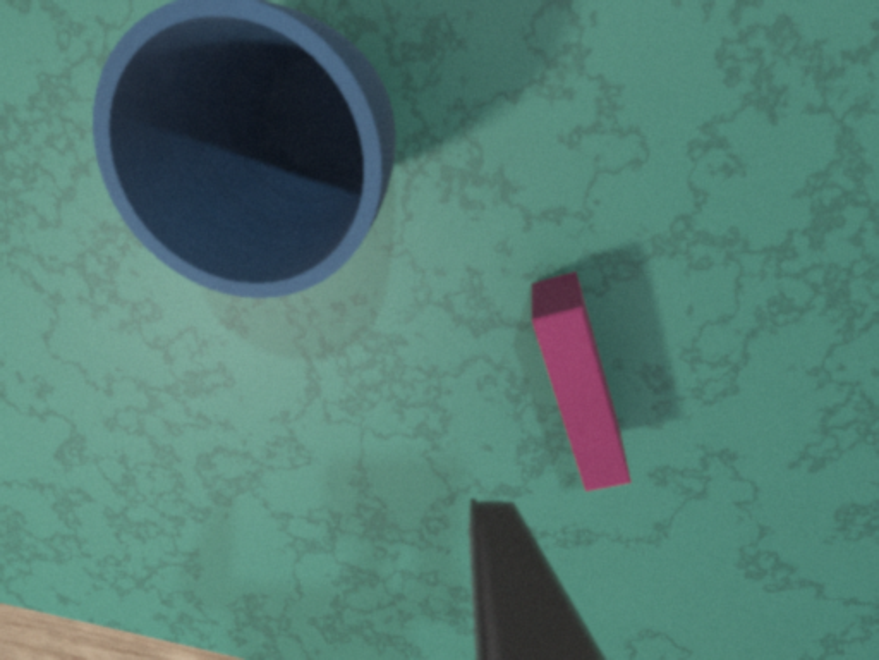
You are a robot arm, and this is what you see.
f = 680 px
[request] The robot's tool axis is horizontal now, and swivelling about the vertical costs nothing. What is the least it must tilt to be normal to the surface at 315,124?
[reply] 90 deg
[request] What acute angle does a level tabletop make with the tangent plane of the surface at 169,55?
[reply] 85 deg
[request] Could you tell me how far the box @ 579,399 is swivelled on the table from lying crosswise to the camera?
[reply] 71 deg
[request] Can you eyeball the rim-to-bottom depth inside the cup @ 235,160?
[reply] 3.2 inches
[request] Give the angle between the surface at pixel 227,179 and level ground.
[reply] 78 deg
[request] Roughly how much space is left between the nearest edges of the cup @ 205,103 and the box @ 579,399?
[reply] 2.7 inches
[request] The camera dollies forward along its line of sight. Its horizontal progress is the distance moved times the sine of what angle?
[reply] 26 deg
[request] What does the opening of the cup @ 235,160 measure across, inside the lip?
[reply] 2.8 inches
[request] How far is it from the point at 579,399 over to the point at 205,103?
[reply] 6.7 inches
